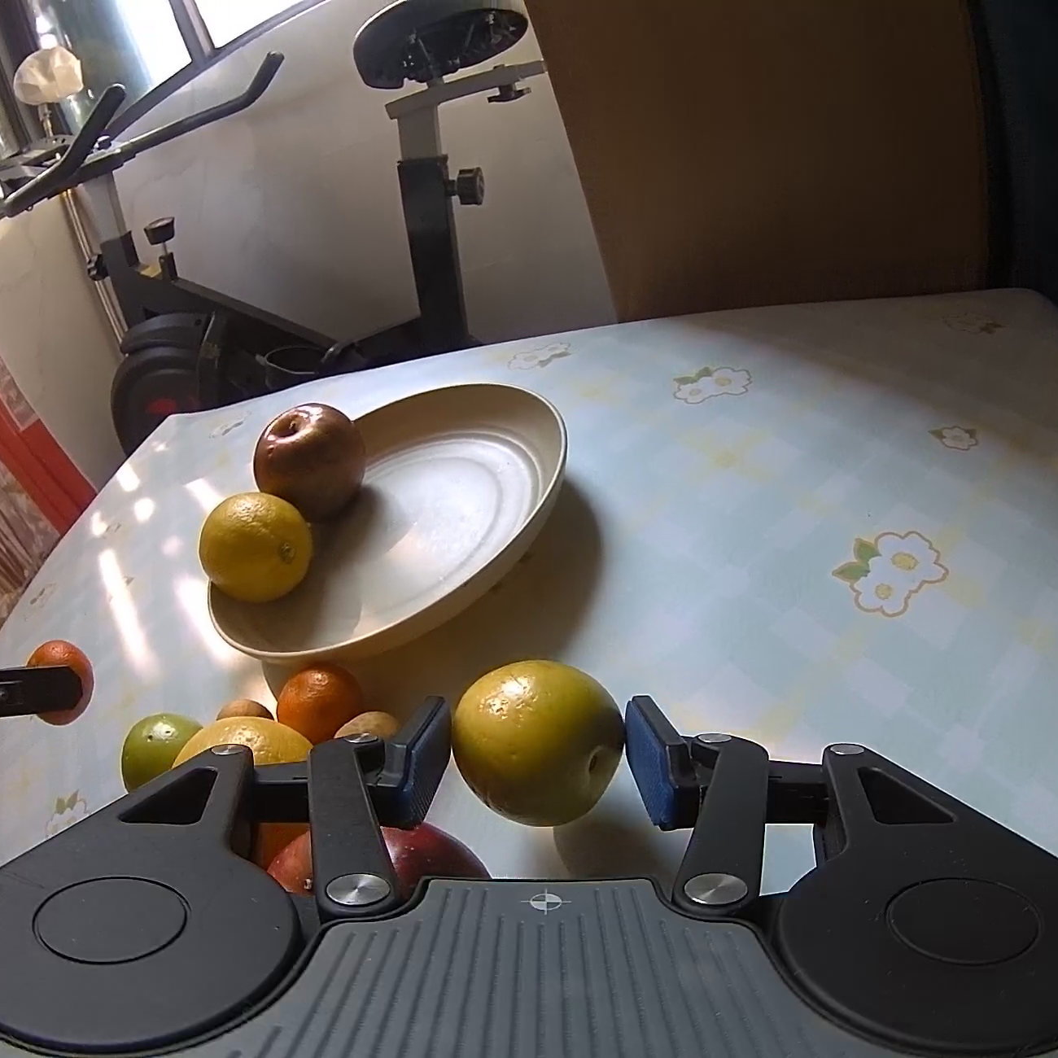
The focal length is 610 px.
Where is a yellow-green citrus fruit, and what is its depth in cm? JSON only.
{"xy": [539, 741], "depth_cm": 12.8}
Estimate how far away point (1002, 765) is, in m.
0.141
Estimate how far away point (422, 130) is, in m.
0.604
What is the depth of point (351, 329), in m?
1.127
